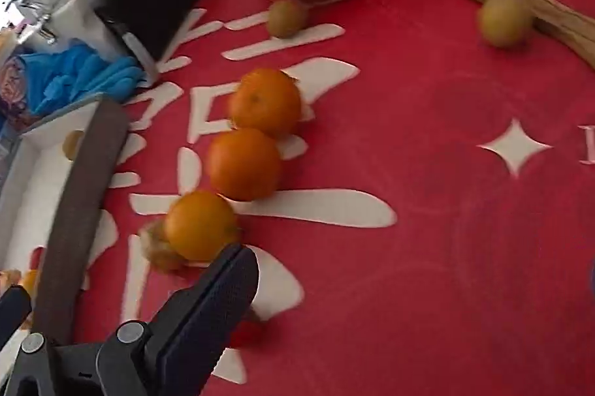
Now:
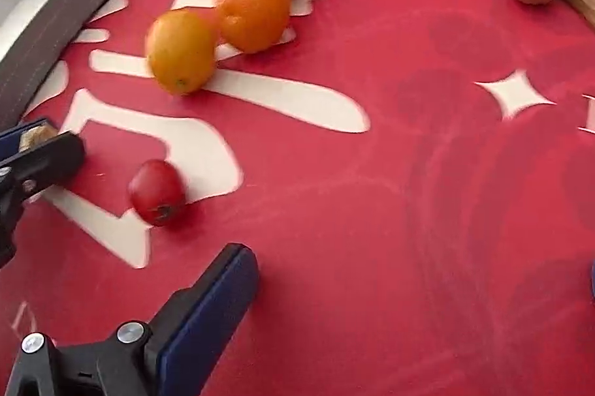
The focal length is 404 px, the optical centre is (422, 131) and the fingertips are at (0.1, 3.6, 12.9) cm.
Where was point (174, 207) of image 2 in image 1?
[252, 328]
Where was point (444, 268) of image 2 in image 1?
[489, 324]
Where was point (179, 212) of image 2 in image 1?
[258, 331]
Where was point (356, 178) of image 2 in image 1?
[398, 266]
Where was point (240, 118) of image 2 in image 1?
[284, 236]
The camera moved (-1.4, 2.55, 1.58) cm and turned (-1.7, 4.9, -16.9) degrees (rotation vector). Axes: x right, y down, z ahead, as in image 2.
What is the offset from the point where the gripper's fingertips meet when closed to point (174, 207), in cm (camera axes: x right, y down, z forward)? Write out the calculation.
In image 1: (252, 328)
Lens distortion: too large to triangulate
Depth ≈ 11.5 cm
Right of the camera ≈ -8.3 cm
Down from the camera ≈ 2.6 cm
Offset = (right, down, depth) − fingertips = (-8.3, 2.6, 11.5) − (0.1, 3.6, 12.9) = (-8.4, -1.0, -1.4) cm
Between the fingers? no
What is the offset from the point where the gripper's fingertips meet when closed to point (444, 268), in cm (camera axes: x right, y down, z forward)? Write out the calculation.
In image 1: (489, 324)
Lens distortion: too large to triangulate
Depth ≈ 11.6 cm
Right of the camera ≈ 0.7 cm
Down from the camera ≈ 4.1 cm
Offset = (right, down, depth) − fingertips = (0.7, 4.1, 11.6) − (0.1, 3.6, 12.9) = (0.6, 0.5, -1.3) cm
Between the fingers? yes
